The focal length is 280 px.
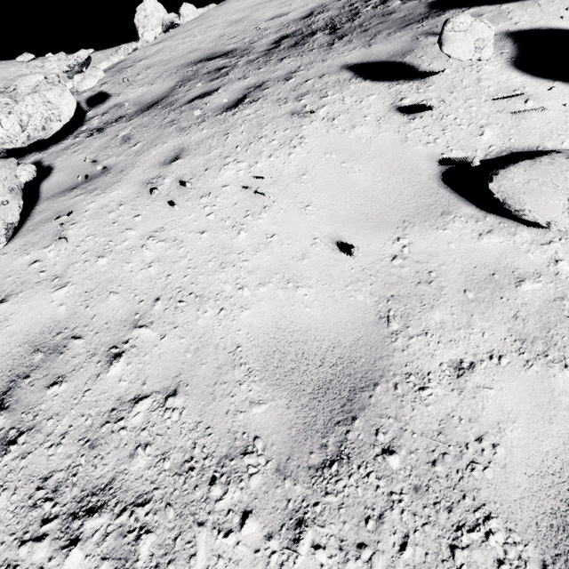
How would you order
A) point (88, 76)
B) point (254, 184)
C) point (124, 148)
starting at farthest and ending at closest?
point (88, 76) → point (124, 148) → point (254, 184)

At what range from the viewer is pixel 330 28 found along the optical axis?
5.21m

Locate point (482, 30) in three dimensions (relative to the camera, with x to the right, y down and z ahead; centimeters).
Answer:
(179, -230, 258)

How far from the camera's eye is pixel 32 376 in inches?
73.3

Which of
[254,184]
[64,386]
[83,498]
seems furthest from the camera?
[254,184]

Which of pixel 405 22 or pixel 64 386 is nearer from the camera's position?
pixel 64 386

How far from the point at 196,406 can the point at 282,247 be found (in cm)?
130

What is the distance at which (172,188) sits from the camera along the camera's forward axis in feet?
9.70

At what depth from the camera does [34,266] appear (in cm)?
253

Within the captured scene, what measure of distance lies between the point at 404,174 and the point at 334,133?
0.89m

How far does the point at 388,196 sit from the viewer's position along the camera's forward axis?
2449 millimetres

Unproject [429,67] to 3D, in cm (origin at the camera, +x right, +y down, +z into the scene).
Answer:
(165, -246, 322)

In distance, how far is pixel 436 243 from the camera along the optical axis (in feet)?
7.02

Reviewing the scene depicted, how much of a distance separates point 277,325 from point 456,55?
288cm

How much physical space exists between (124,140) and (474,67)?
15.0ft

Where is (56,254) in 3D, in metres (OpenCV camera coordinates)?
(-2.06, -0.27, 2.57)

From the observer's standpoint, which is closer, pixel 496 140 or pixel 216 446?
pixel 216 446

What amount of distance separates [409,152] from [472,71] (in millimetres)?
1406

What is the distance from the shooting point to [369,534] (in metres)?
1.22

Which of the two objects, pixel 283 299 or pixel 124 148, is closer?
pixel 283 299

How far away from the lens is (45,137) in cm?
424

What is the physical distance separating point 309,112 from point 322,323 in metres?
2.58

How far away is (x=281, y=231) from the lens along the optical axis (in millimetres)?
2410
